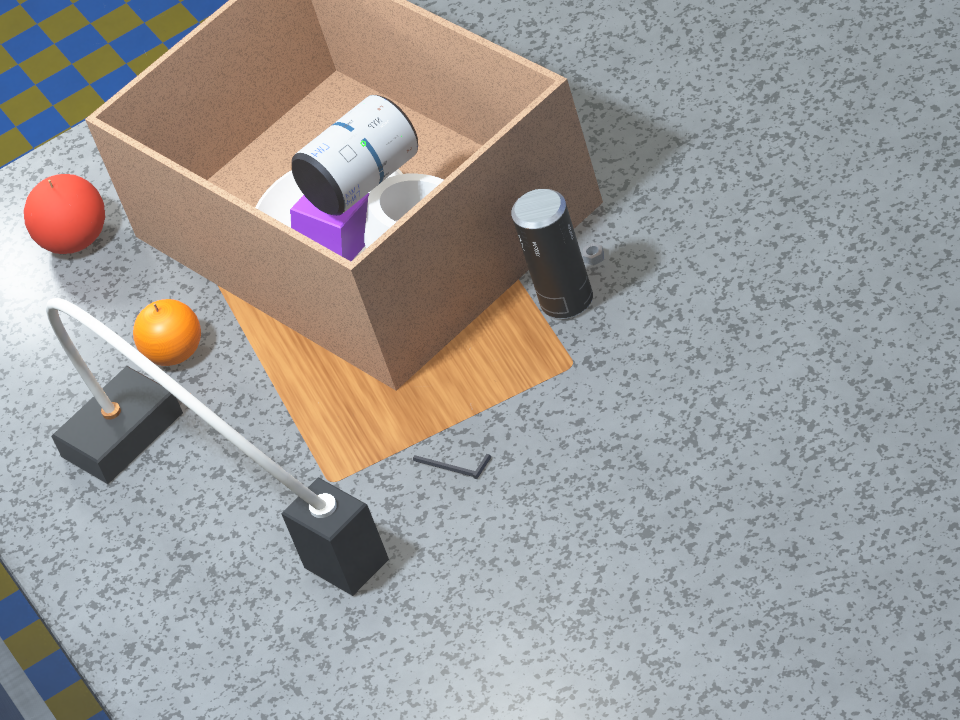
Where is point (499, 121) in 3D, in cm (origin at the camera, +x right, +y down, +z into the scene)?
(2.0, -24.2, 340.9)

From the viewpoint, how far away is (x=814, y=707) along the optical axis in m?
2.892

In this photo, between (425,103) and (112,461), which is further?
(425,103)

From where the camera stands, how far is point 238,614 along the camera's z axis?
3.119m

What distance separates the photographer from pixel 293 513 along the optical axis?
3074mm

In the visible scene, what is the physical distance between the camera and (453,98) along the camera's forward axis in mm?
3450

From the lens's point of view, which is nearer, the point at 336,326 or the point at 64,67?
the point at 336,326

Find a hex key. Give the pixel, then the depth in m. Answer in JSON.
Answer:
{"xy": [453, 467], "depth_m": 3.174}

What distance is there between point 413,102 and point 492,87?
17.6cm

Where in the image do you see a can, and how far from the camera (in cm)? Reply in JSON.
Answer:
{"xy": [552, 253], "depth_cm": 321.2}

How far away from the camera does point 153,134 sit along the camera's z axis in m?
3.455

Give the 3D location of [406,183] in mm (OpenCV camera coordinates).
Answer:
(-73, -174, 3328)

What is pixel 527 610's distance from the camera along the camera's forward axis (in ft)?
9.976

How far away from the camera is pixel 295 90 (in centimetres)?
357.9

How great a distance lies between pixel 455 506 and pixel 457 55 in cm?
50.0

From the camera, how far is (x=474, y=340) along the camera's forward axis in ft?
10.792

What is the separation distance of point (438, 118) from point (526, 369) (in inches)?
14.94

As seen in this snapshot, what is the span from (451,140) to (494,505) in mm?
510

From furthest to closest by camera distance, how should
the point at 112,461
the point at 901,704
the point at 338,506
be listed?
the point at 112,461 > the point at 338,506 > the point at 901,704
